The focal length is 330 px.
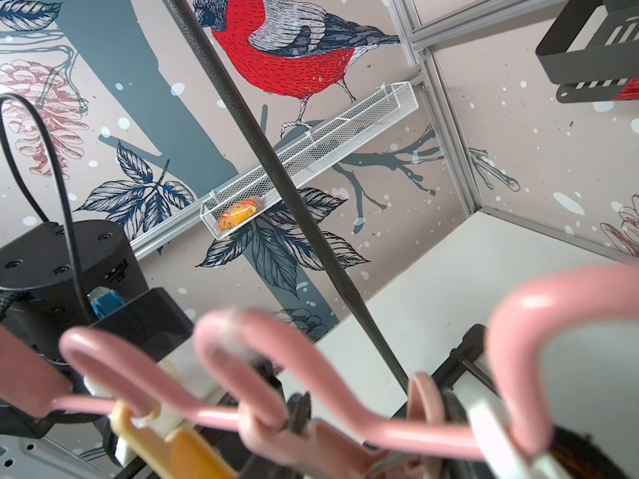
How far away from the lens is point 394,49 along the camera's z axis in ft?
2.23

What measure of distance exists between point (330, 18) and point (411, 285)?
21.61 inches

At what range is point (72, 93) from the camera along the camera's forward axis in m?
0.58

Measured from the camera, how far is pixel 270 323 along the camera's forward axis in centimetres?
7.9

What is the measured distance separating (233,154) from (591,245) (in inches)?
27.66

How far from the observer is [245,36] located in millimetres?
614

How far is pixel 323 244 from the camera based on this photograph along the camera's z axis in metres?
0.36

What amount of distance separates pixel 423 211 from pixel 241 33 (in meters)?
0.55

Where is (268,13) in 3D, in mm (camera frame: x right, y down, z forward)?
(-90, -394, 610)

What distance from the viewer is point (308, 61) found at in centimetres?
65.0

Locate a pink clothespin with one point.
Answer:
[356,451]

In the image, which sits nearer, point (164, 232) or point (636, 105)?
point (636, 105)

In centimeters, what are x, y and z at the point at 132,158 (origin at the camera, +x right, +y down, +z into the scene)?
(-32.3, -13.7, 63.3)

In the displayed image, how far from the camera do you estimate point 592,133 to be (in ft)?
1.50

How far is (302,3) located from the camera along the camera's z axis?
61.6 cm

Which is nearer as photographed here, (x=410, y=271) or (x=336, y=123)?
(x=336, y=123)

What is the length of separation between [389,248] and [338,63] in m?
0.42

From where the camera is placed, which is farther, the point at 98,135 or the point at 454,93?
the point at 454,93
